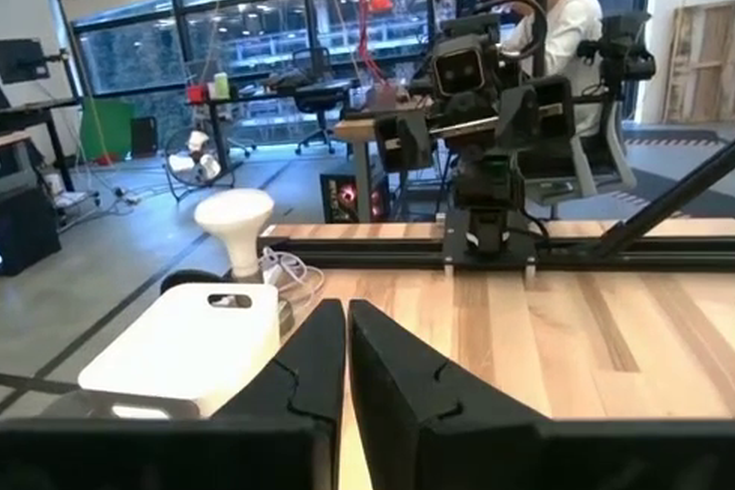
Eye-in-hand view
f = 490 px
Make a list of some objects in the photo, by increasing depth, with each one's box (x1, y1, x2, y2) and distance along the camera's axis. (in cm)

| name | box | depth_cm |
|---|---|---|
| white light bulb | [194, 189, 275, 281] | 53.8 |
| white cutting board | [78, 284, 280, 416] | 59.0 |
| white cable | [260, 248, 325, 311] | 72.5 |
| black computer tower | [320, 162, 391, 224] | 253.4 |
| office chair | [293, 48, 346, 155] | 426.6 |
| green panel | [81, 99, 134, 161] | 501.6 |
| black computer tower | [131, 117, 159, 159] | 512.8 |

